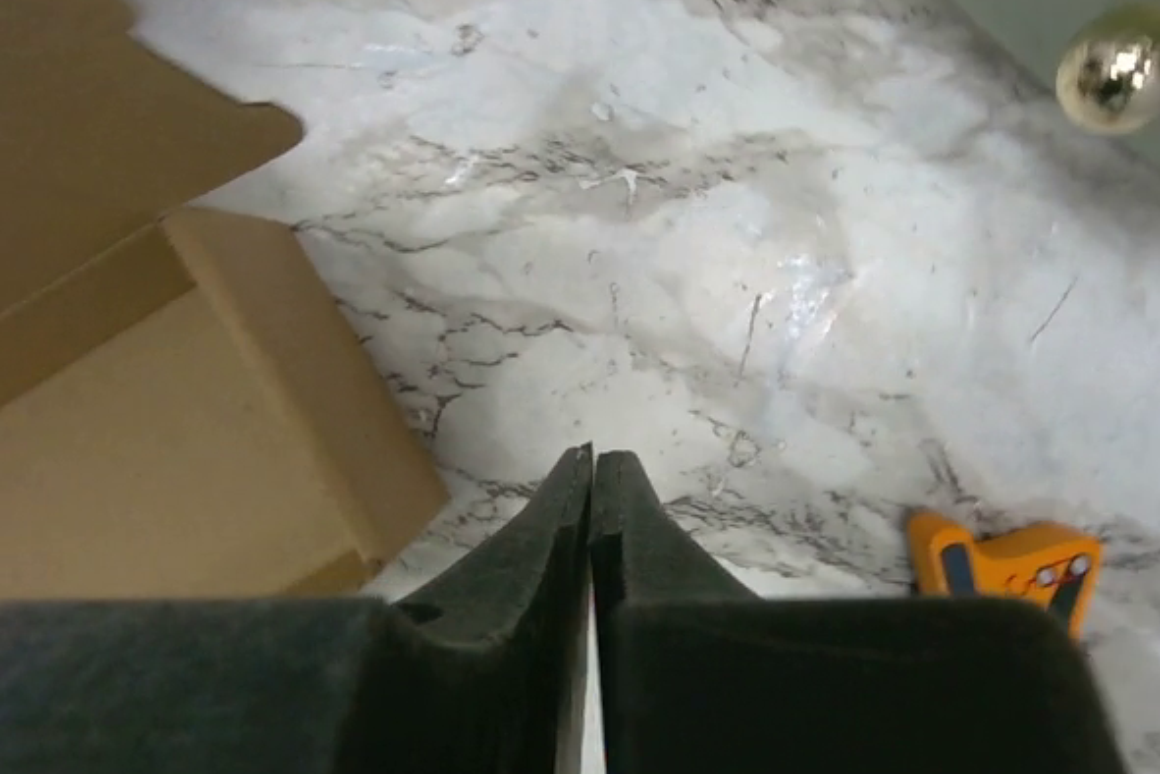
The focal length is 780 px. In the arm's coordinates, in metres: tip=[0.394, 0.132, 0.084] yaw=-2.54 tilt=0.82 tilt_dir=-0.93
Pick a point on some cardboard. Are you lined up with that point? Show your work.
Cardboard: at (207, 441)
Where the gripper would land if it went straight down: (615, 415)
Gap right in the picture ≈ -0.119 m
Gap up in the picture ≈ -0.007 m
Picture right, in the arm's axes = (cos(yaw), sin(yaw)) = (cos(-2.54), sin(-2.54)) = (-0.824, -0.566)
Picture up, in the arm's axes = (-sin(yaw), cos(yaw)) = (0.566, -0.824)
Move = gap right × picture right + gap up × picture up = -0.119 × (-0.824, -0.566) + (-0.007) × (0.566, -0.824) = (0.094, 0.073) m
Target = tip + move = (0.394, 0.132) + (0.094, 0.073) = (0.488, 0.205) m
Length of the move = √(0.094² + 0.073²) = 0.119 m
Lined up (within 0.02 m)? 0.119 ≥ 0.02, so no
